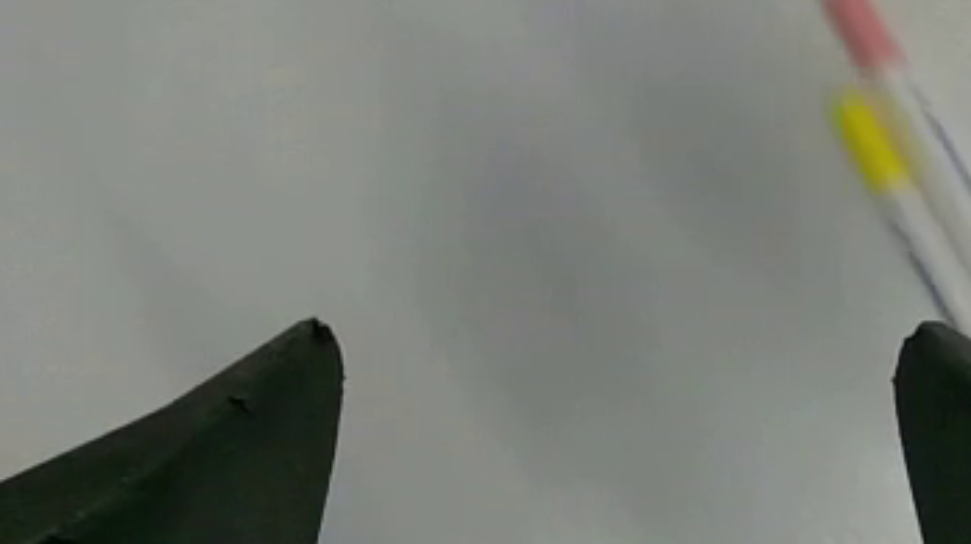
Q: How far do I shift left or right to line up with the yellow marker @ [863, 132]? Spell it out.
A: Right seventy-one millimetres.
Q: how far forward along the tool axis is the pink marker @ [877, 54] relative to the finger tips
Spell it out.
A: One hundred sixty-three millimetres.
Q: Tell me the sideways offset of the pink marker @ [877, 54] relative to the end effector. Spell it out.
A: Right seventy-five millimetres.
